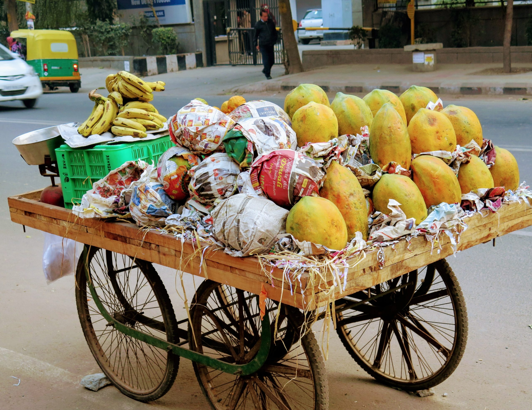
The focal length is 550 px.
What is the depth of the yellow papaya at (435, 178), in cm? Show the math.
Edge pixels: (427, 154), (436, 205)
Physical size ≈ 20.9 cm
Apparent size = sqrt((436 - 427)^2 + (205 - 154)^2) = 52 px
Depth = focal length * physical size / apparent size = 550 * 20.9 / 52 = 221.1 cm
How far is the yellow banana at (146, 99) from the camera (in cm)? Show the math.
Edge pixels: (138, 99), (153, 97)
Physical size ≈ 9.0 cm
Apparent size = sqrt((153 - 138)^2 + (99 - 97)^2) = 15 px
Depth = focal length * physical size / apparent size = 550 * 9.0 / 15 = 330.0 cm
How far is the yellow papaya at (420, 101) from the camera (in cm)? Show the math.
Edge pixels: (406, 121), (437, 96)
Physical size ≈ 20.4 cm
Apparent size = sqrt((437 - 406)^2 + (121 - 96)^2) = 40 px
Depth = focal length * physical size / apparent size = 550 * 20.4 / 40 = 280.5 cm
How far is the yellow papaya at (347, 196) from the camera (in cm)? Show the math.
Edge pixels: (327, 168), (367, 234)
Physical size ≈ 30.0 cm
Apparent size = sqrt((367 - 327)^2 + (234 - 168)^2) = 77 px
Depth = focal length * physical size / apparent size = 550 * 30.0 / 77 = 214.3 cm
